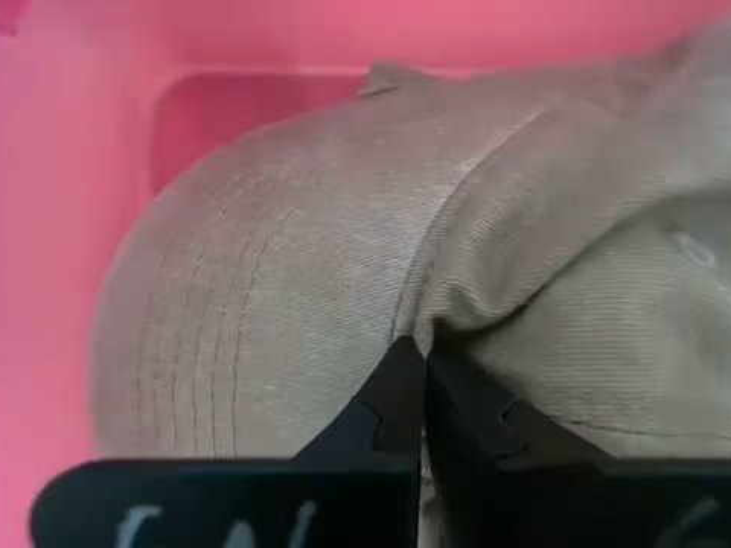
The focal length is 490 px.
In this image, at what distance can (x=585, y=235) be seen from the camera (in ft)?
0.34

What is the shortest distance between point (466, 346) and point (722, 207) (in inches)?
2.62

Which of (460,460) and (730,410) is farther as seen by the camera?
(730,410)

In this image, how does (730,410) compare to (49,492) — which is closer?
(49,492)

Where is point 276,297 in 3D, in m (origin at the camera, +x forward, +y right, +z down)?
(0.114, -0.020, 0.005)

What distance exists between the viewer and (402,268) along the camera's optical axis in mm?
109

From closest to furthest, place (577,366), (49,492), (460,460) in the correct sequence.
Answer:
(49,492)
(460,460)
(577,366)

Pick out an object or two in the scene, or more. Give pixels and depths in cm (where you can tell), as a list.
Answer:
- pink bin (23,230)
- hat (282,261): 11.5 cm

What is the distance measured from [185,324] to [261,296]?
0.82 inches

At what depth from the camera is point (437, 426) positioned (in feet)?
0.27

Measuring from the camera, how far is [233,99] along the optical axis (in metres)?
0.15

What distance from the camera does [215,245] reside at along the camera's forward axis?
121 mm

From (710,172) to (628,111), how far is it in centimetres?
2.5

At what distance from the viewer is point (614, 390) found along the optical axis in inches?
4.07

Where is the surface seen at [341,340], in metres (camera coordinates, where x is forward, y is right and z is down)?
(0.111, -0.005, 0.015)

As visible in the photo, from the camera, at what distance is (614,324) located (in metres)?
0.10

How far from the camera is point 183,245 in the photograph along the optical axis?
0.12 m

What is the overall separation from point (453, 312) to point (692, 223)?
0.195ft
